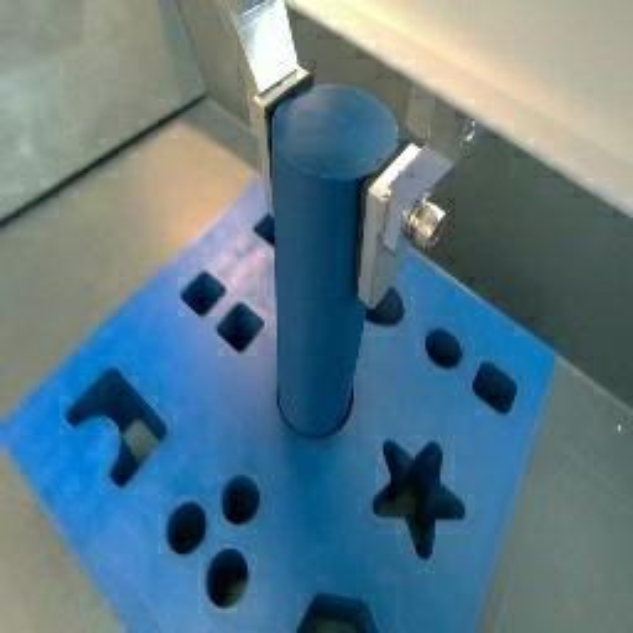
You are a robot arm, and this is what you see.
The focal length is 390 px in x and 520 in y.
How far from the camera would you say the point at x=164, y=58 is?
41.9 centimeters
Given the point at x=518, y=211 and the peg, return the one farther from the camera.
The point at x=518, y=211
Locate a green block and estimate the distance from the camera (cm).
Green block not visible
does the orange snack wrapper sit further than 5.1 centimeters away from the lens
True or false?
Not found
